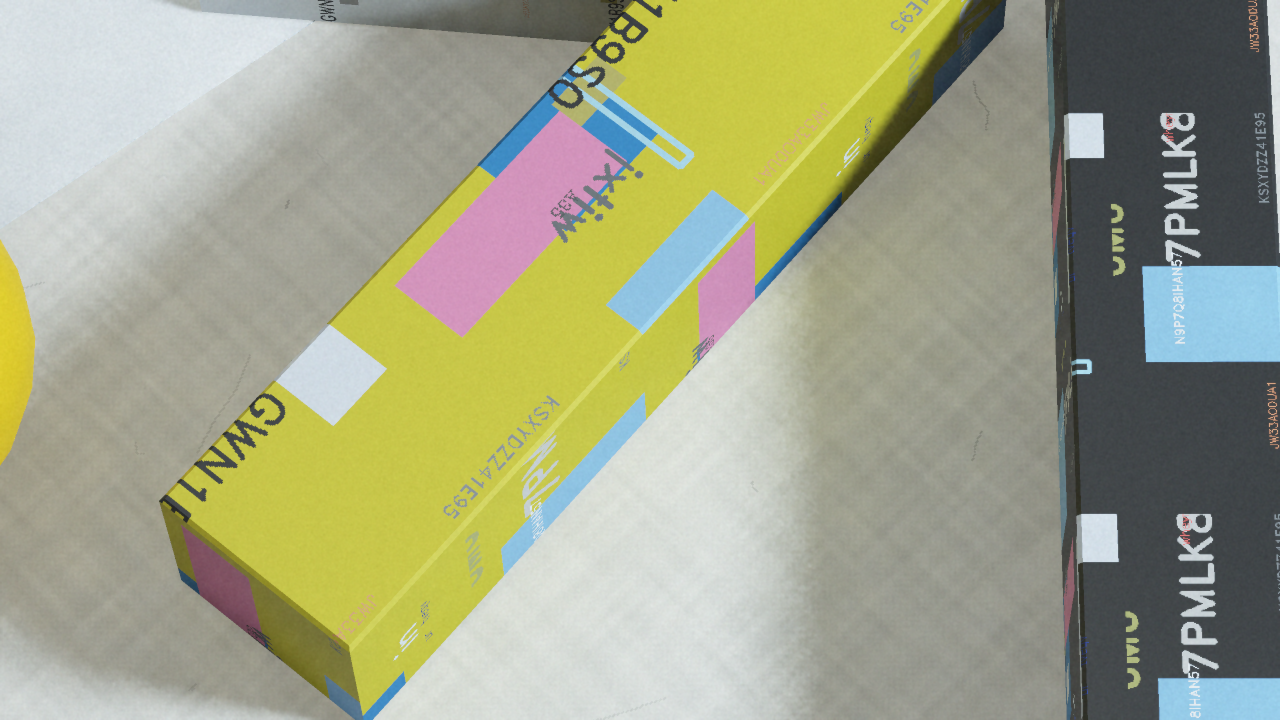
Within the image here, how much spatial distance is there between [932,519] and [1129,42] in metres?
0.094

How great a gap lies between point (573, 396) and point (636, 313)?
20mm

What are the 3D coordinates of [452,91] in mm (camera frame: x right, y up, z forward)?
(-36, 51, 958)

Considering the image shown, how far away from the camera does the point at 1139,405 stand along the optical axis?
88.1cm

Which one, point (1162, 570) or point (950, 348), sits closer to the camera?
point (1162, 570)

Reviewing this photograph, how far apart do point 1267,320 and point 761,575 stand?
0.104m

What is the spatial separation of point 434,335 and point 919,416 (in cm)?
9.6

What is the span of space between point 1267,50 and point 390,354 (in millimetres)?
169

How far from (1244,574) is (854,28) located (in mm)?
128

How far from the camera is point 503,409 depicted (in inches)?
34.95

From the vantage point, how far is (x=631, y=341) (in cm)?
89.3

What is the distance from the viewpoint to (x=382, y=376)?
891 mm

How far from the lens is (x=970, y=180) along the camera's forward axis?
94.8 cm

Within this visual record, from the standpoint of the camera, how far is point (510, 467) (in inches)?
34.77

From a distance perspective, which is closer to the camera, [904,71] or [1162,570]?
[1162,570]

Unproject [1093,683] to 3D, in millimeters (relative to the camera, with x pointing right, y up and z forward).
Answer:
(78, -56, 860)

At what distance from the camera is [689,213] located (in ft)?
2.962

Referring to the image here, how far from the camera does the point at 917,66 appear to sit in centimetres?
93.0

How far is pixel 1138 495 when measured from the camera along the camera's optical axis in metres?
0.874

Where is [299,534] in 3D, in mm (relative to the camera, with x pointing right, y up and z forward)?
(-60, -31, 879)
